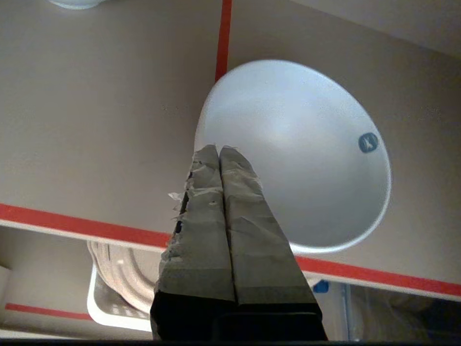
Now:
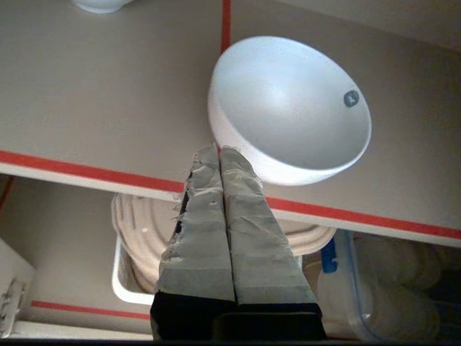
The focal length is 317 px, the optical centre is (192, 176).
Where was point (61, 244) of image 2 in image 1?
[40, 244]
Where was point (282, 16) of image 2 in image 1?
[292, 20]
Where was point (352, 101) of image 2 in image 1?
[369, 146]
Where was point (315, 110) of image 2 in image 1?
[324, 150]
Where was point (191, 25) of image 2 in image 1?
[185, 28]
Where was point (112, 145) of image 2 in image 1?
[79, 185]
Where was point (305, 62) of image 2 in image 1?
[318, 93]
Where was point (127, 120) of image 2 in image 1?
[100, 151]
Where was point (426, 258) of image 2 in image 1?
hidden
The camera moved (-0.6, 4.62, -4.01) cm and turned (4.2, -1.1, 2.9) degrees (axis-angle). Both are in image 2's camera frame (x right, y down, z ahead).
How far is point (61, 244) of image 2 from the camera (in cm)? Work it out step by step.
In image 1: (40, 244)
Lens distortion: small
Without the rotation = (40, 244) rotated by (-4.2, 1.1, -2.9) degrees = (49, 276)
Disparity in y = 276 − 244 = 32 px
Pixels from centre = 276 − 176 = 100 px
Depth = (focal length × move down − pixels from centre × move ahead) ÷ disparity = (317 × 4.62 − 100 × (-4.01)) ÷ 32 = (1464.54 − (-401)) ÷ 32 = 1865.54 ÷ 32 = 58.3 cm
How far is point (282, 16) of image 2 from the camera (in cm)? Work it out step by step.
In image 1: (292, 20)
Lens distortion: small
Without the rotation = (292, 20) rotated by (-4.2, 1.1, -2.9) degrees = (288, 42)
Disparity in y = 42 − 16 = 26 px
Pixels from centre = 42 − 176 = -134 px
Depth = (focal length × move down − pixels from centre × move ahead) ÷ disparity = (317 × 4.62 − (-134) × (-4.01)) ÷ 26 = (1464.54 − 537.34) ÷ 26 = 927.2 ÷ 26 = 35.7 cm
